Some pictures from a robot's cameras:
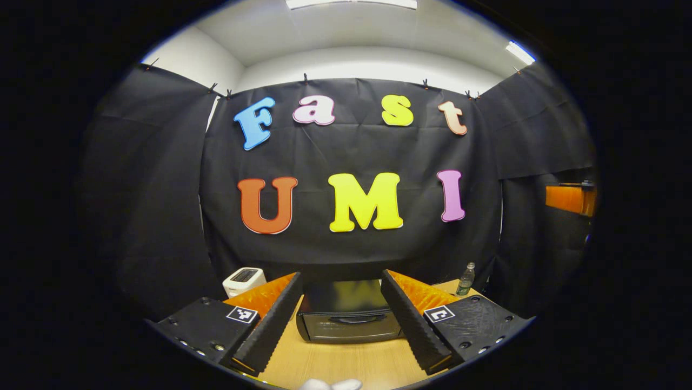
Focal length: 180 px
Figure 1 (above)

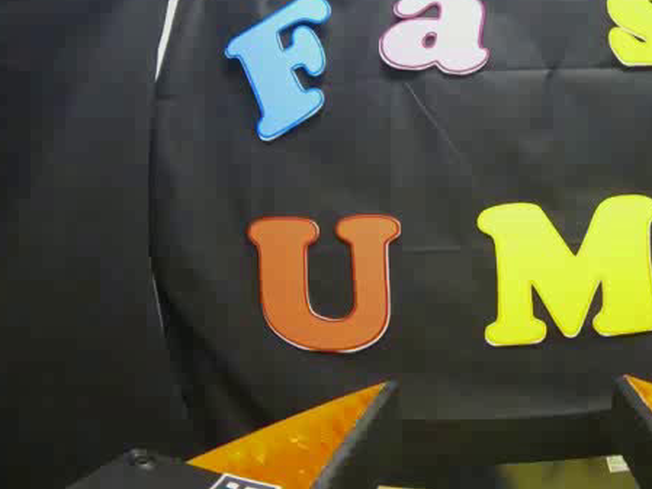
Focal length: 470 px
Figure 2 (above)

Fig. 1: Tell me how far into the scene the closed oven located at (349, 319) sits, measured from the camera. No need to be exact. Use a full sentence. In camera coordinates, the closed oven located at (349, 319) has a depth of 0.31 m.
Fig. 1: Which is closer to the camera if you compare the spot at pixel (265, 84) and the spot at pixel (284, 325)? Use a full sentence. Measured from the camera, the closer of the spot at pixel (265, 84) and the spot at pixel (284, 325) is the spot at pixel (284, 325).
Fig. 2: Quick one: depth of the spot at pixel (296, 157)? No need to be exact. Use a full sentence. The distance between the lens and the spot at pixel (296, 157) is 0.98 m.
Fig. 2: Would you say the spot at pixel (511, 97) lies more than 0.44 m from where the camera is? Yep.
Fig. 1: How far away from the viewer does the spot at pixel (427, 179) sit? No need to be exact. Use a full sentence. From where the picture was taken, the spot at pixel (427, 179) is about 0.81 m away.
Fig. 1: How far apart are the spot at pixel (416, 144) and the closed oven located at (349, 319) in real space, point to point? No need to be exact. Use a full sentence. As the crow flies, the spot at pixel (416, 144) to the closed oven located at (349, 319) is 0.93 m.
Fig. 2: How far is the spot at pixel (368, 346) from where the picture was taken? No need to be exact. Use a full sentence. The camera depth at the spot at pixel (368, 346) is 0.89 m.
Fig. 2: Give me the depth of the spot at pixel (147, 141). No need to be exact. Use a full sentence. From where the picture was taken, the spot at pixel (147, 141) is about 1.03 m away.
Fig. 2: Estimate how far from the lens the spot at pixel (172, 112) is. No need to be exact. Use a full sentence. The range from the camera to the spot at pixel (172, 112) is 1.05 m.
